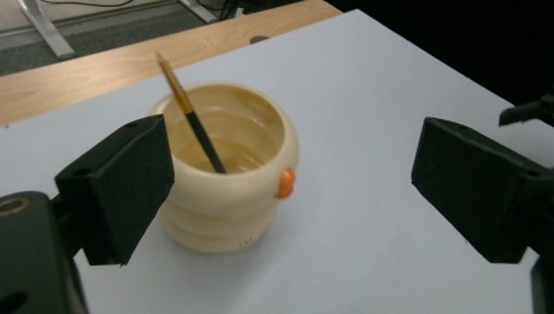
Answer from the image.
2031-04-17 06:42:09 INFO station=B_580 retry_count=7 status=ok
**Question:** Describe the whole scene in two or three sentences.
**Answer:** A cream, ribbed pot with a small orange bump on its side stands on a white sheet covering most of a table, and a thin stick-like tool with a dark lower part leans inside it. Two dark gripper jaws frame the view from the left and right. Beyond the table, grey flooring and some metal legs are visible.

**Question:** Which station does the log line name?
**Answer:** Station B_580

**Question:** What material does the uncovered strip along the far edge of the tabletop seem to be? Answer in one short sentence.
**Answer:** It seems to be wood or a wood-effect surface.

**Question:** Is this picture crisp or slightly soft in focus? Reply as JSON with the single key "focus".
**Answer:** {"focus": "slightly soft"}

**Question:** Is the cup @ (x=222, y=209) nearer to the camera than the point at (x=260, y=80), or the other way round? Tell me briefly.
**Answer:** That's the cup @ (x=222, y=209).

